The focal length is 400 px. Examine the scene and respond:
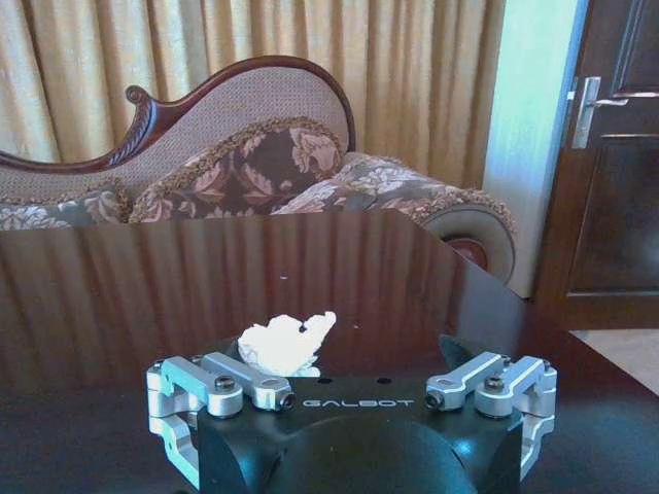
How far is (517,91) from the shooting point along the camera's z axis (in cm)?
171.0

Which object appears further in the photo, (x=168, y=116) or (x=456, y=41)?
(x=456, y=41)

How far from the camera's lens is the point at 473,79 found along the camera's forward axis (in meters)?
2.23

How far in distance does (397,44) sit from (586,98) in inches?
41.50

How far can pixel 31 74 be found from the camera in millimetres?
1736

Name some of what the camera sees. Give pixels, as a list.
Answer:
- white scrap (285,343)

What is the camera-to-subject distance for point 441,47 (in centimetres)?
215.0

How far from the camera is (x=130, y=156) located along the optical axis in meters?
1.48

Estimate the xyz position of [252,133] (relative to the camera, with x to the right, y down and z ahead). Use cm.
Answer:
(-23.7, -38.2, 132.0)

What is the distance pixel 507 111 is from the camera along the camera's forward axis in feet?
5.86

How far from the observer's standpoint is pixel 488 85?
2.27 meters

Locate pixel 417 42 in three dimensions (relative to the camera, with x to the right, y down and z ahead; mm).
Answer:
(485, -1087, 2102)

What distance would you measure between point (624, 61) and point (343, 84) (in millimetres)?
1188

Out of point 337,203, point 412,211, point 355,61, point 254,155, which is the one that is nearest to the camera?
point 412,211

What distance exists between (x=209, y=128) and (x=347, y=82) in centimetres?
92.0

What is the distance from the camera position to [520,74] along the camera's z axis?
5.515 feet

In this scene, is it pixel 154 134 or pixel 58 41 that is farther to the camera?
pixel 58 41

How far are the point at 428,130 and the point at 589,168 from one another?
0.91 metres
